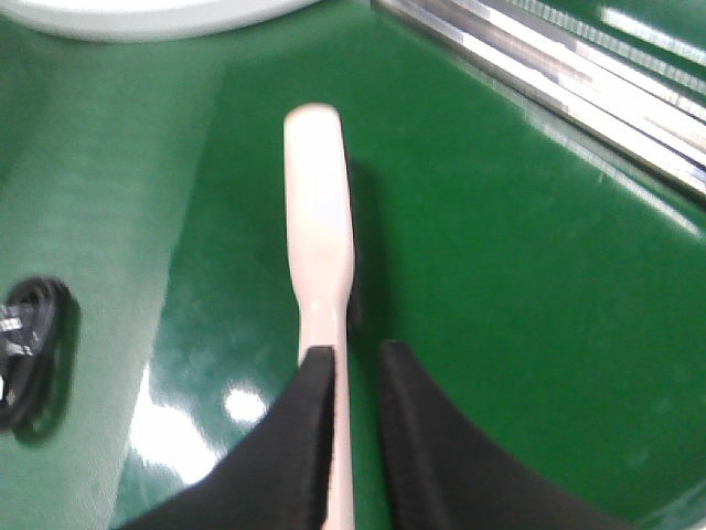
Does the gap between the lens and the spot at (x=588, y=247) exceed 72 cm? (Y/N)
N
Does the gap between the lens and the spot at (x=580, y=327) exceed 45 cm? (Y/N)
N
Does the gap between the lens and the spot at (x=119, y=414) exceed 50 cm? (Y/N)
N
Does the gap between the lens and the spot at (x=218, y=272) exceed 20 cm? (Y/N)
Y
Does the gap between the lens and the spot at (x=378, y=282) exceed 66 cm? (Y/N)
N
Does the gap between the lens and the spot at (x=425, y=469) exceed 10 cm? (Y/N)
N
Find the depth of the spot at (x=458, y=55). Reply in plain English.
About 45.8 cm.
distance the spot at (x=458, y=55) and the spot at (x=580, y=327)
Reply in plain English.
They're about 25.3 cm apart.
